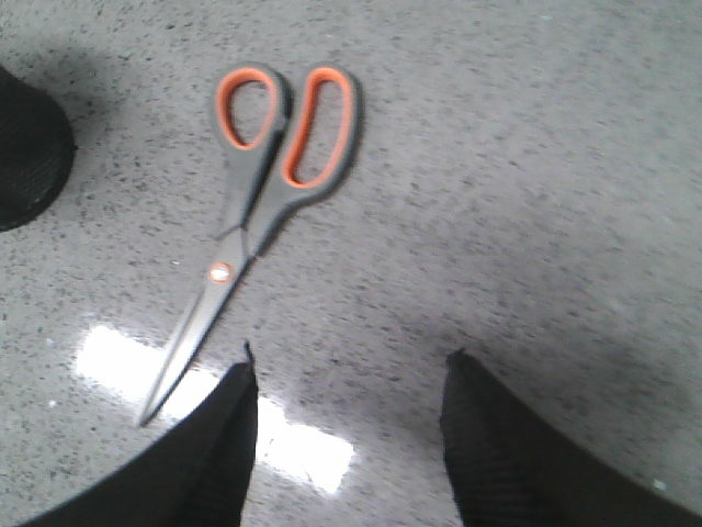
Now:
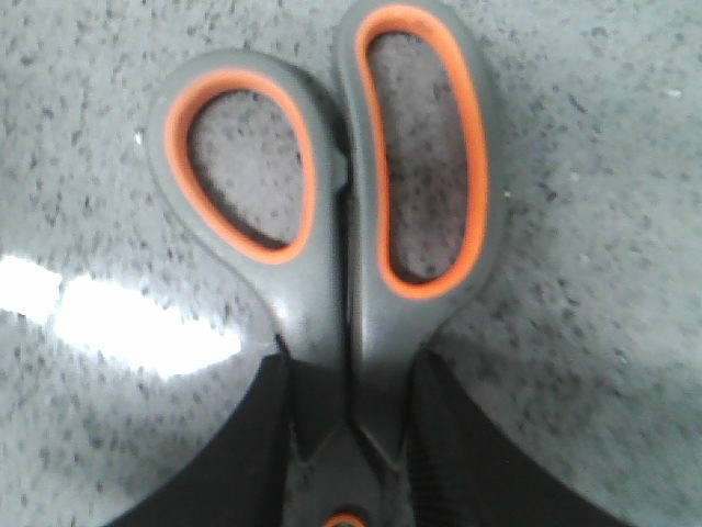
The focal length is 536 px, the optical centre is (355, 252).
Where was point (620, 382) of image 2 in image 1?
[417, 198]
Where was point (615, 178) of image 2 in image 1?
[415, 102]
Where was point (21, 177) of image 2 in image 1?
[144, 104]
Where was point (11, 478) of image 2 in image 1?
[127, 232]
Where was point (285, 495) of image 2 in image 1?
on the gripper
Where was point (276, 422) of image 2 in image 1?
on the gripper
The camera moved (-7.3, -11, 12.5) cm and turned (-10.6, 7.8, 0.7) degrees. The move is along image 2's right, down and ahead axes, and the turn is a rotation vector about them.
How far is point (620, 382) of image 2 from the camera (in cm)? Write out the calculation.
In image 1: (417, 198)
Lens distortion: small
With the camera's turn undone = (417, 198) rotated by (10.6, -7.8, -0.7) degrees = (343, 95)
Shift in y = 95 − 382 = -287 px
Pixels from centre = 95 − 252 = -157 px
Depth = (focal length × move down − pixels from centre × move ahead) ÷ shift = (536 × (-11) − (-157) × 12.5) ÷ (-287) = (-5896 − (-1962.5)) ÷ (-287) = -3933.5 ÷ (-287) = 13.7 cm
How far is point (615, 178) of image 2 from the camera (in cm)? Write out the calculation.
In image 1: (415, 102)
Lens distortion: small
With the camera's turn undone = (415, 102) rotated by (10.6, -7.8, -0.7) degrees = (341, -11)
Shift in x = 341 − 615 = -274 px
Pixels from centre = 341 − 355 = -14 px
Depth = (focal length × move right − pixels from centre × move ahead) ÷ shift = (536 × (-7.3) − (-14) × 12.5) ÷ (-274) = (-3912.8 − (-175)) ÷ (-274) = -3737.8 ÷ (-274) = 13.6 cm
